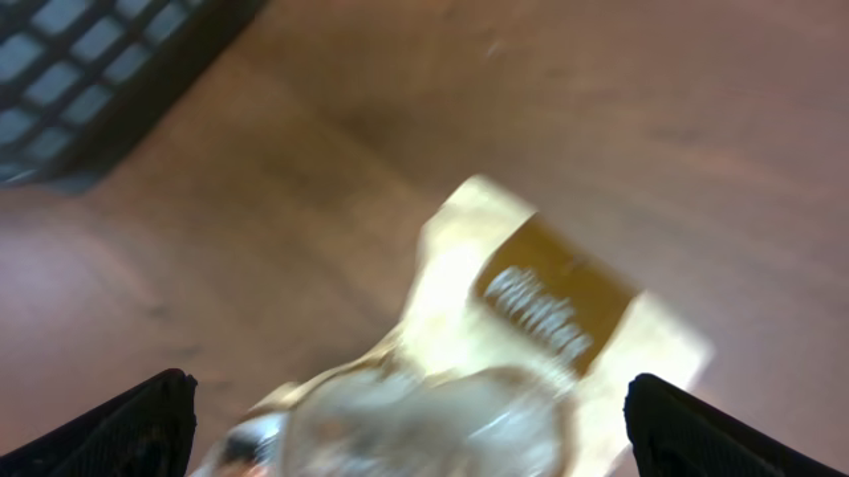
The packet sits 20.1 cm from the camera.
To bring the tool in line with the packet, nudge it right.
